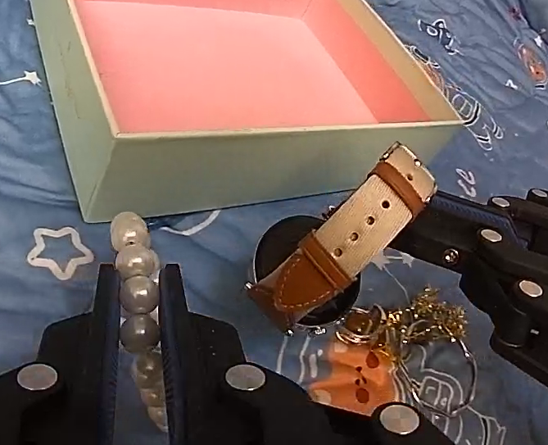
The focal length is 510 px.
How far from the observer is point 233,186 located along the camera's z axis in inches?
7.87

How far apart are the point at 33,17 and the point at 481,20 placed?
0.468m

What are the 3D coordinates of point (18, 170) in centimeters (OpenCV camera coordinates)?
(-9.4, -1.8, 16.9)

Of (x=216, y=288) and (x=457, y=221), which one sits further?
(x=216, y=288)

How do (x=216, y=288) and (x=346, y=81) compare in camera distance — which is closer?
(x=216, y=288)

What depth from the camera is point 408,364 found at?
21.4 centimetres

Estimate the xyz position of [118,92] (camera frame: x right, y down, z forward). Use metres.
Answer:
(-0.072, -0.061, 0.221)

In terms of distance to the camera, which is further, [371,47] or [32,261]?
[371,47]

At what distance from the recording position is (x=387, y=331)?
217 millimetres

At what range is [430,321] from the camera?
0.233 metres

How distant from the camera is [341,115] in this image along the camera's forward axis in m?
0.297

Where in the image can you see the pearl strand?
[138,276]

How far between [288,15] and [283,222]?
0.218 meters

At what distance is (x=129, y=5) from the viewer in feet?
0.858

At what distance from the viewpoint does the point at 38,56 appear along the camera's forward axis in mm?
209

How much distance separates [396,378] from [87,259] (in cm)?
13.7

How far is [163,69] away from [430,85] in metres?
0.150

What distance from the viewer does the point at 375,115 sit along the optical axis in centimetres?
30.9
